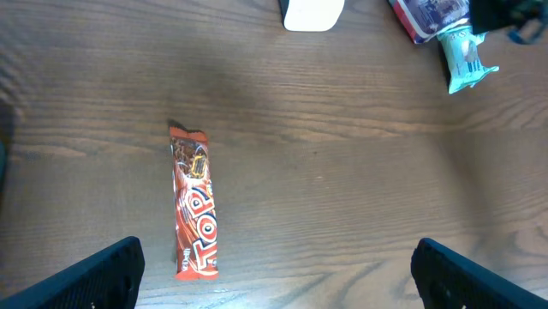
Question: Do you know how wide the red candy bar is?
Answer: 44 mm

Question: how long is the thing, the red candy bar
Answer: 175 mm

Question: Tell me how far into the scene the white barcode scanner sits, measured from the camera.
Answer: 422 mm

